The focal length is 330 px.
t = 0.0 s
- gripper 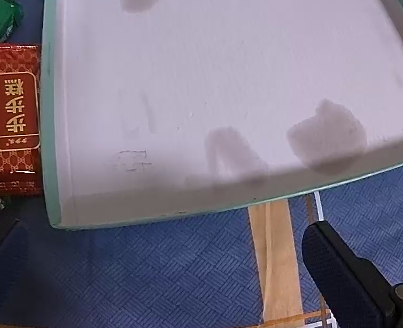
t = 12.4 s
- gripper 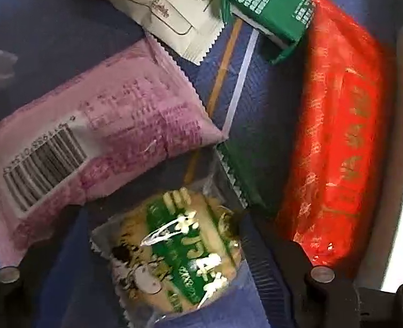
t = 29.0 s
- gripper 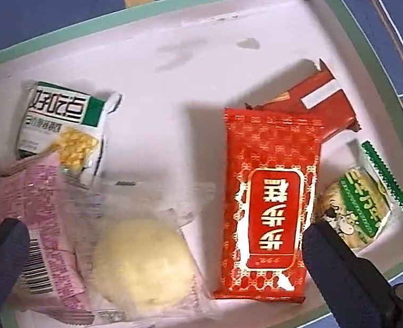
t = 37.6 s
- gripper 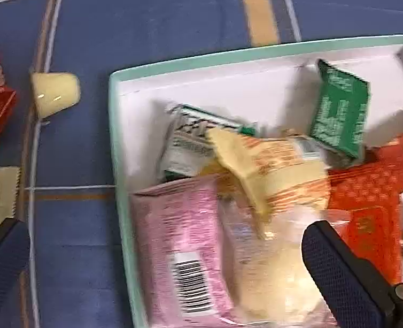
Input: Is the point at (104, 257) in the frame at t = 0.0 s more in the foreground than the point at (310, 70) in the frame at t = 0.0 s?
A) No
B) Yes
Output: B
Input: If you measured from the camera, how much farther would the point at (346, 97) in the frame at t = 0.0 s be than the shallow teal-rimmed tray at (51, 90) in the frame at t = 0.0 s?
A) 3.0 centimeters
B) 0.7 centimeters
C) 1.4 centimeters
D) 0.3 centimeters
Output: A
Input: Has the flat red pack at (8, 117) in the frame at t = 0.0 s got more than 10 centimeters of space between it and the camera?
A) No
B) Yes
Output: B
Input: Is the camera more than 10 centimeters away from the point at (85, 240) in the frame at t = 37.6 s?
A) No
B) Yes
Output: B
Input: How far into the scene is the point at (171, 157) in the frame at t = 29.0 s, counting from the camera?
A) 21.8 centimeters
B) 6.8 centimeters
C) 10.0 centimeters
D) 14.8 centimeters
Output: A
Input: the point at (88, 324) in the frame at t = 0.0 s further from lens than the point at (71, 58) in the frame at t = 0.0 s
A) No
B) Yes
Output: A
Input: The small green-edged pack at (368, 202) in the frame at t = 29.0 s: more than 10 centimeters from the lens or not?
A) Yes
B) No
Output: A
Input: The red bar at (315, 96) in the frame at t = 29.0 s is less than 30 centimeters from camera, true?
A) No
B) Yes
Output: B
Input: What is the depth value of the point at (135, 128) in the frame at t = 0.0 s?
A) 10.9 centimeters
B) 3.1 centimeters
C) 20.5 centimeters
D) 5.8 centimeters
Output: C
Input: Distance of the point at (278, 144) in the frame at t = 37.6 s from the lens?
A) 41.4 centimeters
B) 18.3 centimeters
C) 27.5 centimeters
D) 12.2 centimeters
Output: B
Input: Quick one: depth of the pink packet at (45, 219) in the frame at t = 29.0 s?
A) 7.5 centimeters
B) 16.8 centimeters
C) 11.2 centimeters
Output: B
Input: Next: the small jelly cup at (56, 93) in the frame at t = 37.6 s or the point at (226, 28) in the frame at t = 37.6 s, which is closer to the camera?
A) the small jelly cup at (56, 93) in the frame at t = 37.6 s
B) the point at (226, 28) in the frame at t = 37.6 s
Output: A
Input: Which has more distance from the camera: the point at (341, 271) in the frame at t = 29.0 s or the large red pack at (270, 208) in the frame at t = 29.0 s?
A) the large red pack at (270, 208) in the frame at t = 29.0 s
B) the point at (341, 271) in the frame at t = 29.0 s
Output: A
